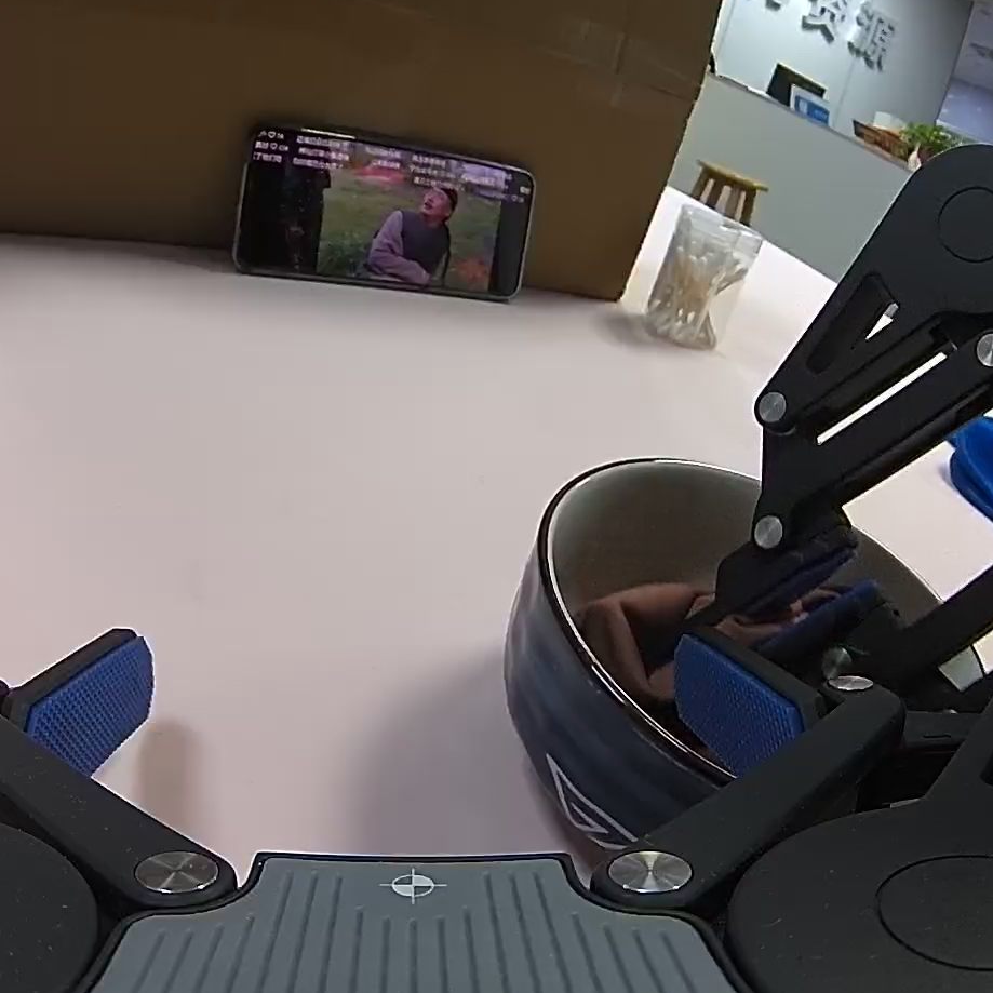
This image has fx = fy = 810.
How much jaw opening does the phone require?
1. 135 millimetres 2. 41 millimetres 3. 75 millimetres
3.
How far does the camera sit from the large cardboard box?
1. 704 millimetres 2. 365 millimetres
2.
